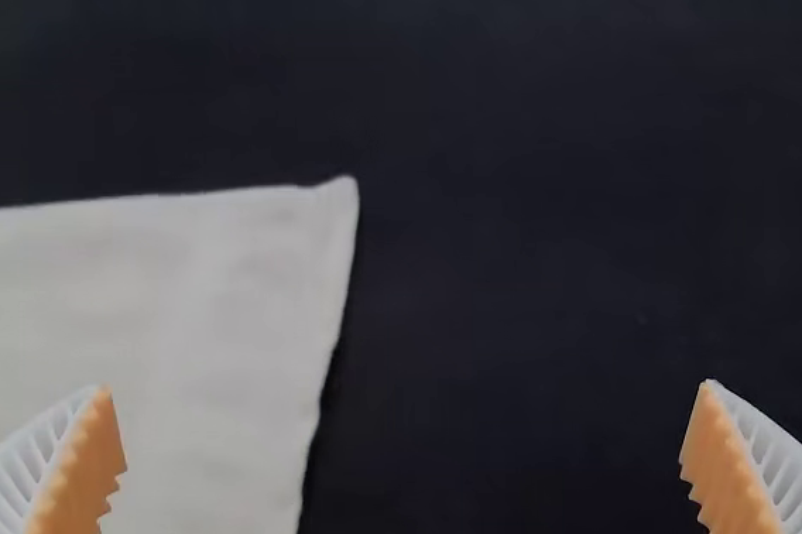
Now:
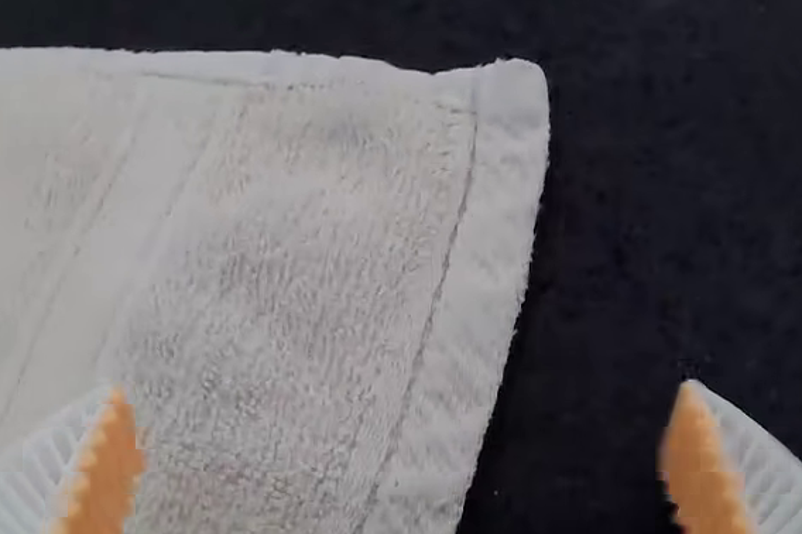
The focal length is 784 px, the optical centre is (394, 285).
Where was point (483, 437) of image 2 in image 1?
[344, 310]
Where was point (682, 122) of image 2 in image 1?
[416, 191]
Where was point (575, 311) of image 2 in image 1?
[373, 265]
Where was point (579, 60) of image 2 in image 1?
[373, 176]
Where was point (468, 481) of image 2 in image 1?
[340, 323]
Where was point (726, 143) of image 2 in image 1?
[434, 196]
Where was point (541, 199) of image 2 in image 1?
[359, 231]
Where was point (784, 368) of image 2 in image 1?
[457, 269]
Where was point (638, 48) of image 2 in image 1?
[399, 165]
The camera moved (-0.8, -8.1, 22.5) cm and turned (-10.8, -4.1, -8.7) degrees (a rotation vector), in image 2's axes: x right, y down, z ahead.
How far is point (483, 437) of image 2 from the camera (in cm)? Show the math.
Match in image 1: (344, 310)
Lens distortion: small
Without the rotation = (344, 310) rotated by (10.8, 4.1, 8.7) degrees = (408, 158)
Shift in y = 158 - 437 = -279 px
Pixels from centre = 158 - 285 = -127 px
Depth = (focal length × move down - pixels from centre × move ahead) / shift = (784 × (-8.1) - (-127) × 22.5) / (-279) = (-6350.4 - (-2857.5)) / (-279) = -3492.9 / (-279) = 12.5 cm
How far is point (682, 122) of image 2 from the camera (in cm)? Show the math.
Match in image 1: (416, 191)
Lens distortion: too large to triangulate
Estimated depth ≈ 14.5 cm
